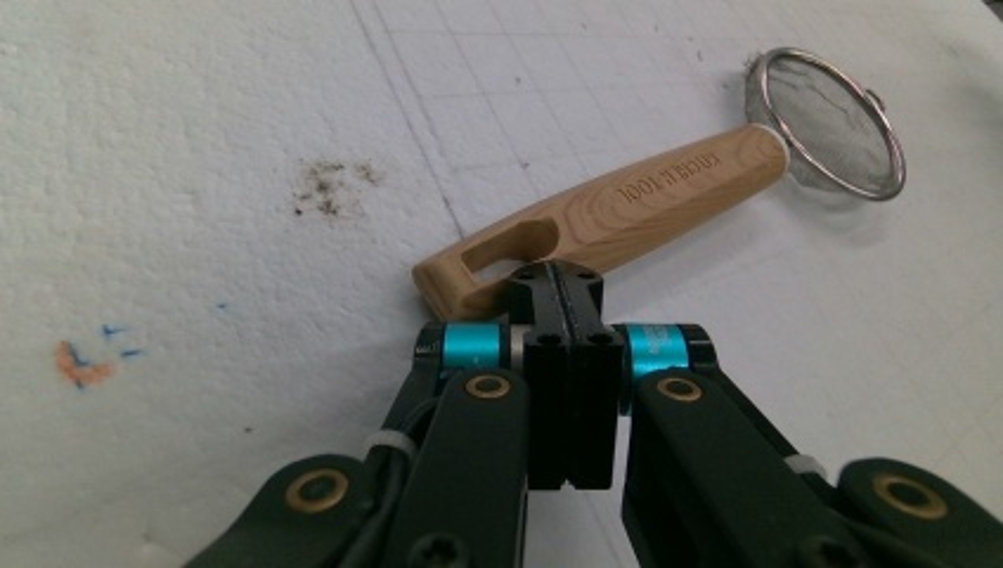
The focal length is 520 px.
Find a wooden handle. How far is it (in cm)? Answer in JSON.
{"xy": [618, 216], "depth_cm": 10.8}
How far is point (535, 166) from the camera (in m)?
0.140
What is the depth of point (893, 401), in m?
0.154
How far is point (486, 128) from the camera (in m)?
0.139
